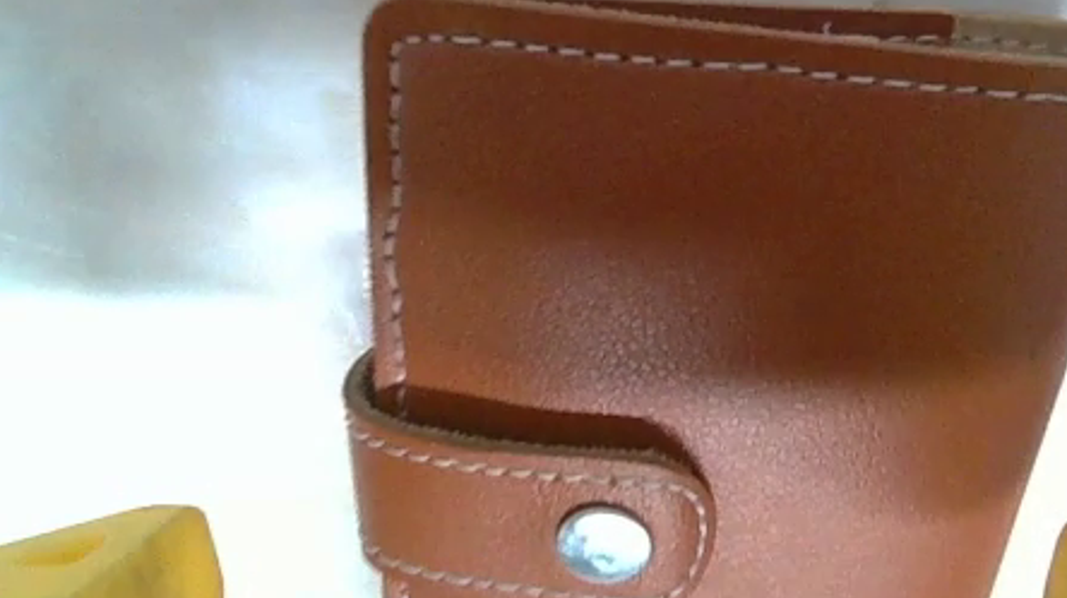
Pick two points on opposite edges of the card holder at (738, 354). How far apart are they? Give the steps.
Physical span ≈ 7.4 cm
Opposite edges: (347, 382), (1048, 414)
Span in the image = √((1048 - 347)² + (414 - 382)²) = 702 px
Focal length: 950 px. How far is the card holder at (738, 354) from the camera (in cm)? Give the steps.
Depth = focal length · physical span / span in the image = 950 · 7.4 / 702 = 10.0 cm
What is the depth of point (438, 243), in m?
0.090
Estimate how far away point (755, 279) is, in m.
0.088
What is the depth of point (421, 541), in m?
0.102
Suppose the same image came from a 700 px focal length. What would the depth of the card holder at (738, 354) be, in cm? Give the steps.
Depth = focal length · physical span / span in the image = 700 · 7.4 / 702 = 7.4 cm
